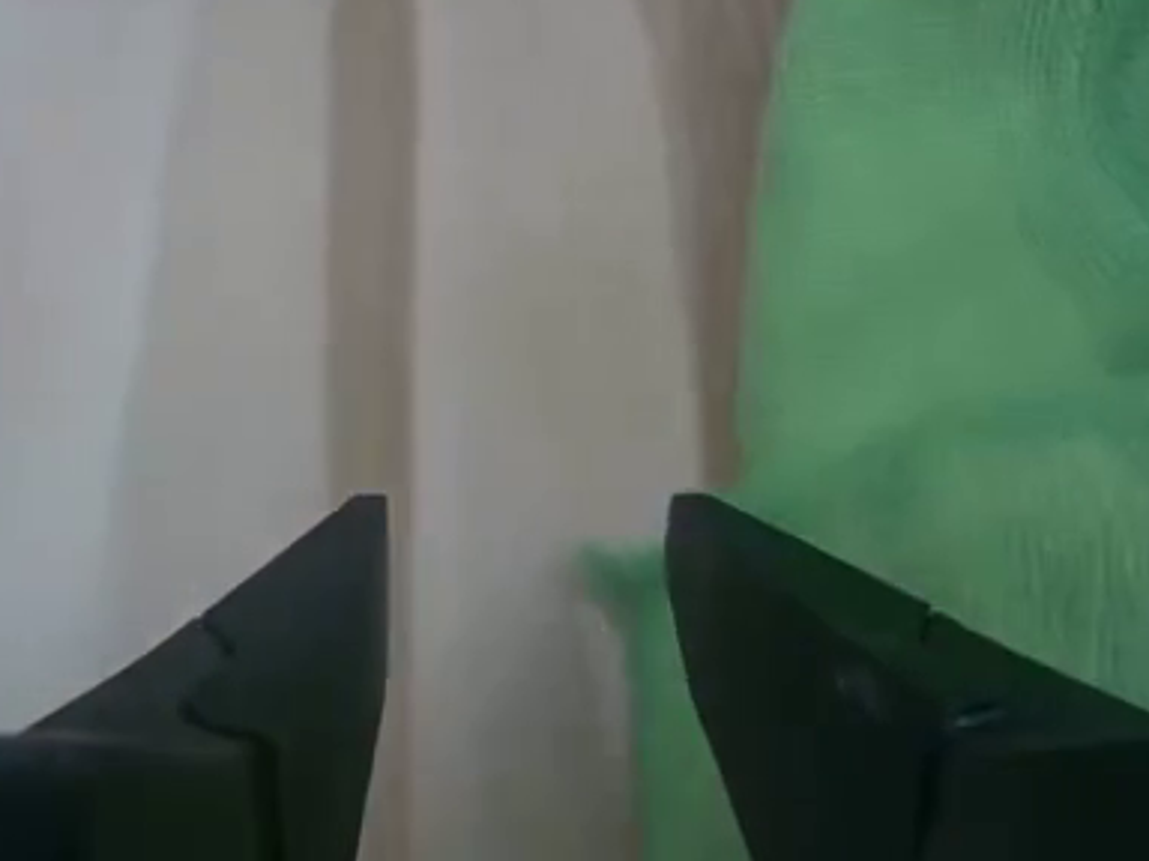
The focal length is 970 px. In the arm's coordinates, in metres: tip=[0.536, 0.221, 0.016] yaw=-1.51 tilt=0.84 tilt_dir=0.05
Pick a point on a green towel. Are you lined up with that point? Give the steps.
Green towel: pixel (1069, 339)
Spot straight below the gripper: (511, 588)
Error right in the picture ≈ 0.080 m
Error up in the picture ≈ 0.033 m
Picture right, in the arm's axes = (cos(yaw), sin(yaw)) = (cos(-1.51), sin(-1.51)) = (0.061, -0.998)
Picture up, in the arm's axes = (-sin(yaw), cos(yaw)) = (0.998, 0.061)
Move = error right × picture right + error up × picture up = 0.080 × (0.061, -0.998) + 0.033 × (0.998, 0.061) = (0.038, -0.078) m
Target = tip + move = (0.536, 0.221) + (0.038, -0.078) = (0.574, 0.143) m
Distance to move = √(0.038² + (-0.078)²) = 0.087 m
Lined up (within 0.02 m)? 0.087 ≥ 0.02, so no
